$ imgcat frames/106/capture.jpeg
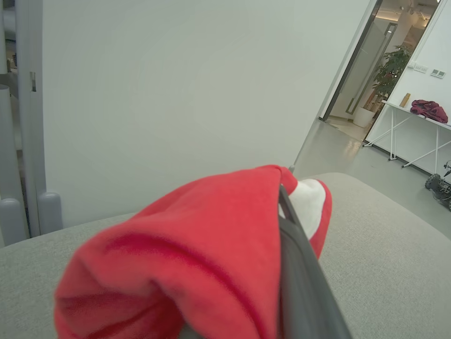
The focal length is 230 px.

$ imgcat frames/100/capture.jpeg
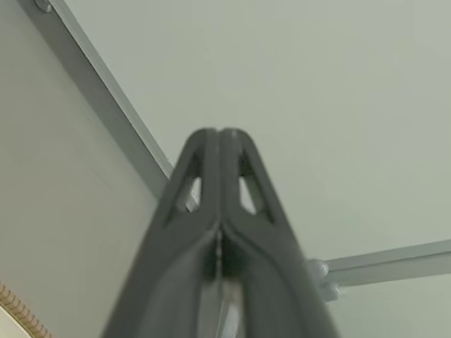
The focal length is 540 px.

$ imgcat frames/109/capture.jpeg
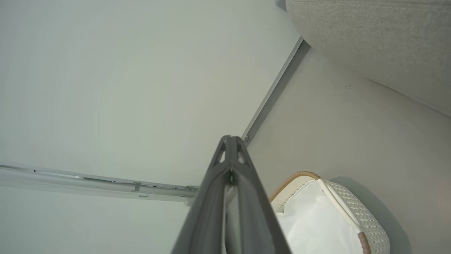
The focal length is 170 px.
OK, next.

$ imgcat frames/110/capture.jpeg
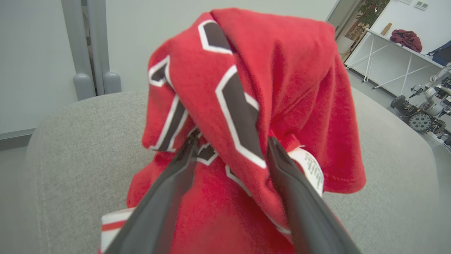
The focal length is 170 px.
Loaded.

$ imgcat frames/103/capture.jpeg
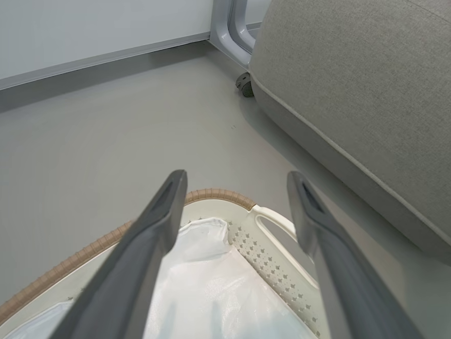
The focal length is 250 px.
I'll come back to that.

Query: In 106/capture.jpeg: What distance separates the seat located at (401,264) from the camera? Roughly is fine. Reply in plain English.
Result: 46 cm or so.
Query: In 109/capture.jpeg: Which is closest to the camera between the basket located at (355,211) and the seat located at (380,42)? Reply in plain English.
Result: The seat is the nearer one.
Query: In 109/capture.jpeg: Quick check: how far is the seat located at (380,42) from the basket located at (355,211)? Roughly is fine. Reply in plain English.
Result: Straight line: 30 cm.
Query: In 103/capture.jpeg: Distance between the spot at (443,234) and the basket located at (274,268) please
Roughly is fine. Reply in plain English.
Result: My estimate is 26 cm.
